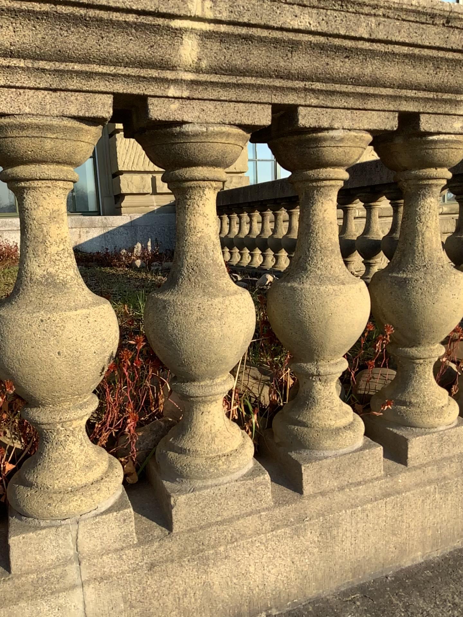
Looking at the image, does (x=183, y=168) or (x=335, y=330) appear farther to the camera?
(x=335, y=330)

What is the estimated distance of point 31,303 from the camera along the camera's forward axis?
2.54ft

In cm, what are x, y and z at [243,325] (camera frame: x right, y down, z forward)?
(2, 4, 88)

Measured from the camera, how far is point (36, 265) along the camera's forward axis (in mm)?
794

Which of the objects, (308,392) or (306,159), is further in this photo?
(308,392)

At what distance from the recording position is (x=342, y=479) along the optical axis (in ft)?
3.28

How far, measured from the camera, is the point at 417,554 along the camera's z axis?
1.08 m

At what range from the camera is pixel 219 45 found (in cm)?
74

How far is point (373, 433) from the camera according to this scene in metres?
1.13

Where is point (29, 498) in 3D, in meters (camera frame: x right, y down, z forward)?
(-0.32, 0.31, 0.81)

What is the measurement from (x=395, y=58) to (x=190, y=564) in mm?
916

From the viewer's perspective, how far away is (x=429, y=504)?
42.1 inches

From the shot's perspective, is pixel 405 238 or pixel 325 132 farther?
pixel 405 238

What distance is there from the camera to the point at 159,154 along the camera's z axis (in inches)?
32.5

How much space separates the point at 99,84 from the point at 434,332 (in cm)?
80

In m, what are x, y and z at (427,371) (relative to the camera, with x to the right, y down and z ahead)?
(0.43, 0.15, 1.12)

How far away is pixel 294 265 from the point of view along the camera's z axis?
3.28 feet

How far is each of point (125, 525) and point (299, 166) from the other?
69 cm

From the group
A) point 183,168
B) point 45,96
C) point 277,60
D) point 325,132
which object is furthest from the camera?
point 325,132

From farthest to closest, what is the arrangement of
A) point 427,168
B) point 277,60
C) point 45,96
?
point 427,168 > point 277,60 > point 45,96

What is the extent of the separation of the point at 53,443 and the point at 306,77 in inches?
28.3

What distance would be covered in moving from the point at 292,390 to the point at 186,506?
33cm

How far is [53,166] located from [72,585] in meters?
0.64
